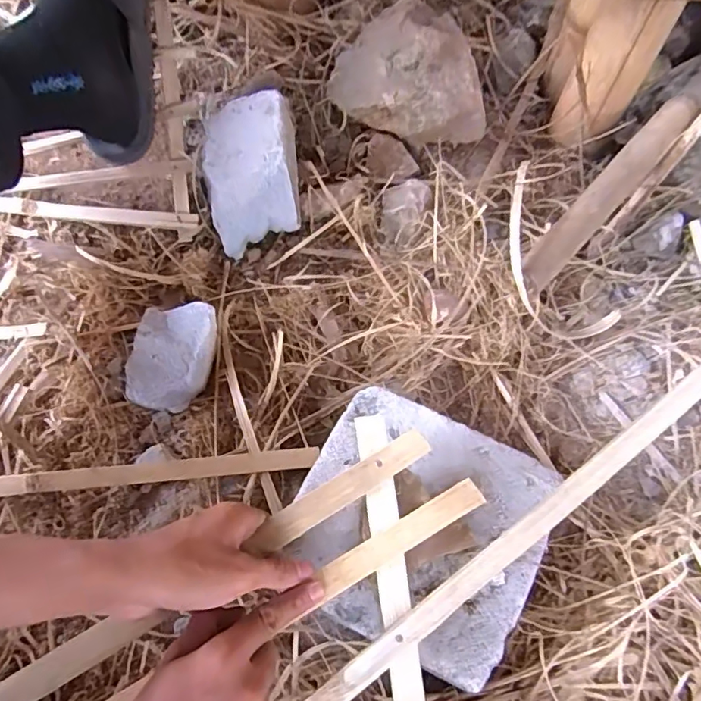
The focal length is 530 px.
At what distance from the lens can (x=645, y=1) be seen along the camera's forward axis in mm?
595

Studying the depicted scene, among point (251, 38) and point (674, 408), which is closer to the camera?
point (674, 408)

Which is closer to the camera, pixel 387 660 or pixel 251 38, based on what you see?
pixel 387 660

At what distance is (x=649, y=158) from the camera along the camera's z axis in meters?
0.661

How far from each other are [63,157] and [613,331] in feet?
2.323

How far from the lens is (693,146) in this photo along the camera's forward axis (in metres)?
0.704

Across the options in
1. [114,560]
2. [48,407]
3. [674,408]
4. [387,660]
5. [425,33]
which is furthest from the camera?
[425,33]

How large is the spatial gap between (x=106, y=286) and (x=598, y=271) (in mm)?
561

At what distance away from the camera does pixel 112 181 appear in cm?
66.4

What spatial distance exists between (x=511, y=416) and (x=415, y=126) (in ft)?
1.172

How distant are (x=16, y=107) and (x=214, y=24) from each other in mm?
342

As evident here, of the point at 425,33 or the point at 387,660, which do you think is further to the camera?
the point at 425,33

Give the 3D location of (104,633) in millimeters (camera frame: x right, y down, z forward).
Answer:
(-177, 203, 350)

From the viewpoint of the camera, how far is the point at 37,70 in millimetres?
517

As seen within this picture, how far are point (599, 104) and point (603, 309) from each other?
0.813ft

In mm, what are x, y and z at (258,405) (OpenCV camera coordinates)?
(-95, 58, 530)

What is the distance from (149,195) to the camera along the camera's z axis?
2.238 ft

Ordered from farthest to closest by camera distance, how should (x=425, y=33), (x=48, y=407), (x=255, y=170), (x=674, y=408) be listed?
(x=425, y=33), (x=255, y=170), (x=48, y=407), (x=674, y=408)

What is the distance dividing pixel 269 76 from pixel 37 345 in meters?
0.435

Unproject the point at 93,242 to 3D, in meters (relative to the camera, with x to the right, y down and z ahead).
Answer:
(-0.302, -0.123, 0.623)

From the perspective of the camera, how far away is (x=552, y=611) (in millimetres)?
458

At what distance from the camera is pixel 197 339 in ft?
1.663

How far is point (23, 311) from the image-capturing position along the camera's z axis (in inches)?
22.47
